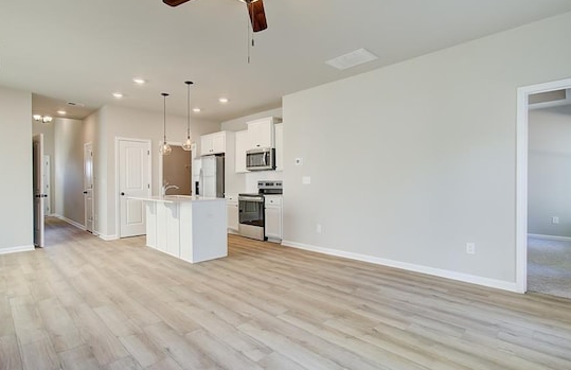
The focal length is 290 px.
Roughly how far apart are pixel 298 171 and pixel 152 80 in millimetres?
2831

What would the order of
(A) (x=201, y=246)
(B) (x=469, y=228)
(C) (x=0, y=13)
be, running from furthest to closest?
(A) (x=201, y=246), (B) (x=469, y=228), (C) (x=0, y=13)

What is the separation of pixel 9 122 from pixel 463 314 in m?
6.90

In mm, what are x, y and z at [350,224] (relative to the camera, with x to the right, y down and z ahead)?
(981, 604, 4590)

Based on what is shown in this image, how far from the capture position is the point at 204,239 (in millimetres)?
4310

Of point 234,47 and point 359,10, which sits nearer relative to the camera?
point 359,10

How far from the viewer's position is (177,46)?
3.35m

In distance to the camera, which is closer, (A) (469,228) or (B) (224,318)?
(B) (224,318)

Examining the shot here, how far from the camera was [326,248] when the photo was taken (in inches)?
192

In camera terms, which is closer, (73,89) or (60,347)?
(60,347)

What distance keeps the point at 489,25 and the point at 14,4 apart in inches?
181

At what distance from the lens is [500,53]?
3.35 m

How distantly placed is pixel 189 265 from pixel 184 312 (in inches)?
60.1

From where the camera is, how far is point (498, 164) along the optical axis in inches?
133

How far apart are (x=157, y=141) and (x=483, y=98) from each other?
6.10 m

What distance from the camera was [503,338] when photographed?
2.29m

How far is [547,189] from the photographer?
254 inches

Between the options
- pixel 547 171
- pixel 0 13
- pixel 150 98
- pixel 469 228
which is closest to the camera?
pixel 0 13

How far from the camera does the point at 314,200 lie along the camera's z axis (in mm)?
5073

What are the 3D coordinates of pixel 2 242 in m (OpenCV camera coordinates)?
(-4.72, 0.96, 4.61)

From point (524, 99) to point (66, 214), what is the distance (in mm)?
11139

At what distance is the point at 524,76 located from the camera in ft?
10.6

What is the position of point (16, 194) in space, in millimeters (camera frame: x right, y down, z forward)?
(-4598, 165, 4737)
